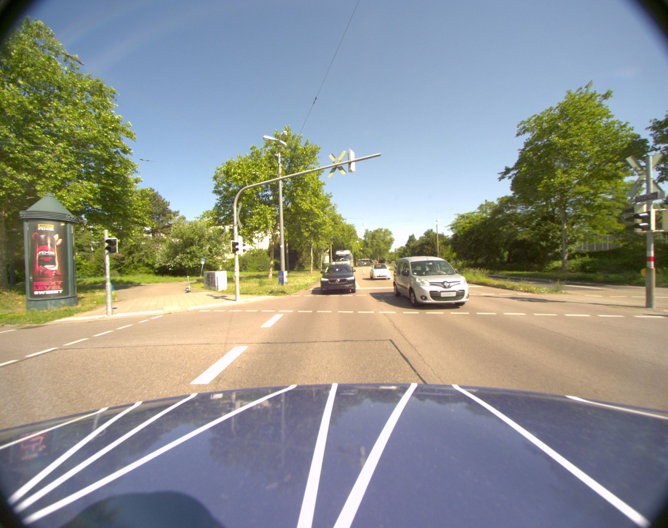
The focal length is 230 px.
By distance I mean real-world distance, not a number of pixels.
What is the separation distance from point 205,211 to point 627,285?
28.7 m

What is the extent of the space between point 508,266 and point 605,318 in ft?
87.6

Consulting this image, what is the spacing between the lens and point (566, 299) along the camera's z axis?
30.0 ft

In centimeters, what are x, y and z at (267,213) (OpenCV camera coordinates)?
(-565, -441, 1964)

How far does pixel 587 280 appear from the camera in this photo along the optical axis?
630 inches

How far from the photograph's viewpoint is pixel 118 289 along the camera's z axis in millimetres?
21415

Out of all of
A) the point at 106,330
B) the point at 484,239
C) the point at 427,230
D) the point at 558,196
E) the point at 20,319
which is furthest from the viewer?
the point at 427,230

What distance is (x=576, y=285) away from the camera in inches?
585

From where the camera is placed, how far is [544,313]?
278 inches

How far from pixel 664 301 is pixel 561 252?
1773 cm

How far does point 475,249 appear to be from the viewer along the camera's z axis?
1286 inches

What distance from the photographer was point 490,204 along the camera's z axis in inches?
1289

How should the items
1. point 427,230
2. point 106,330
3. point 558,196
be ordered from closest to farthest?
point 106,330, point 558,196, point 427,230

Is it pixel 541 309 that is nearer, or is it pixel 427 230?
pixel 541 309

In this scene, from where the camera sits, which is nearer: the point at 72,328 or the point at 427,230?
the point at 72,328

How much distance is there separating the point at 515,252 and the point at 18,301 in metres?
44.5

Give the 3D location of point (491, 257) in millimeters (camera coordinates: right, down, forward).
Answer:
(22166, -1277, 33352)

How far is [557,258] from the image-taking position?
24.4 metres

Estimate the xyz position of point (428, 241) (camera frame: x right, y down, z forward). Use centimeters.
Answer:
(2748, -749, 6923)

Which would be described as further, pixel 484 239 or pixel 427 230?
pixel 427 230

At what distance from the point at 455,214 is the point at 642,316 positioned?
103 ft

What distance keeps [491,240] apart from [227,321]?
109 ft

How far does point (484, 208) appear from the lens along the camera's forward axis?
34.3m
